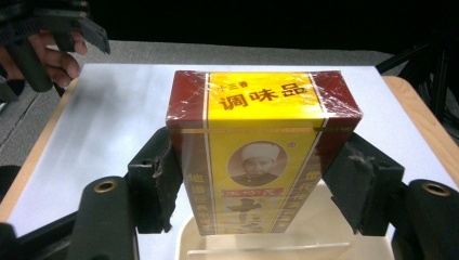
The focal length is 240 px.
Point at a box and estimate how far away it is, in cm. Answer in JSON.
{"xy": [262, 126], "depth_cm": 6.4}
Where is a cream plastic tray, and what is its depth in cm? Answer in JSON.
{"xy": [317, 246], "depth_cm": 17.3}
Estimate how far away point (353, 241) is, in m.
0.171
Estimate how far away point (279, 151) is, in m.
0.074
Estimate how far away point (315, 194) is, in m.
0.181
